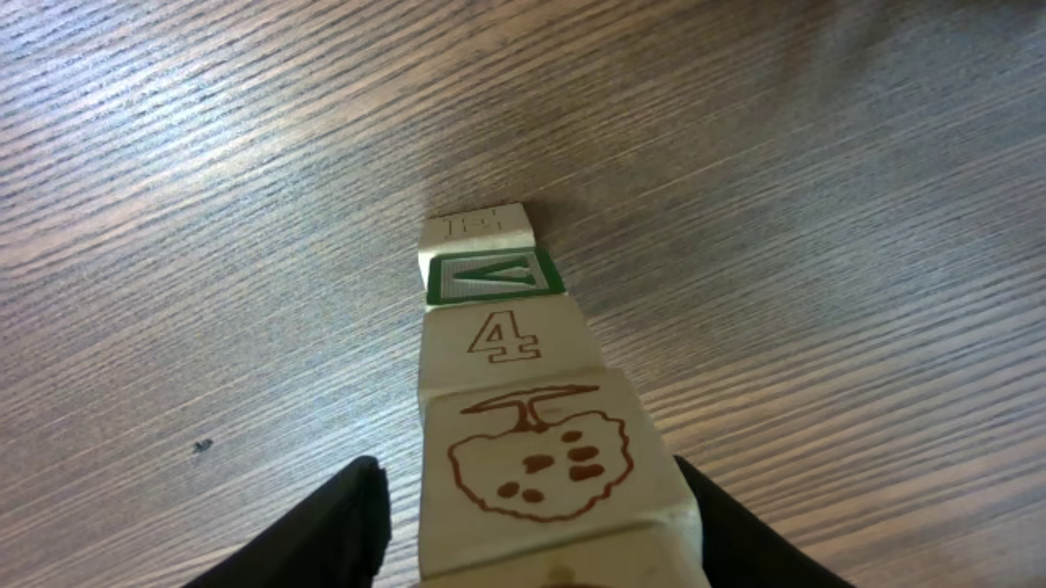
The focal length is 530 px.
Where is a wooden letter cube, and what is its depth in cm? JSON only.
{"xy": [549, 464], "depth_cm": 7.3}
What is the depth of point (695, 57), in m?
0.150
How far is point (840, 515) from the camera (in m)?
0.239
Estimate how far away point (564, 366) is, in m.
0.091
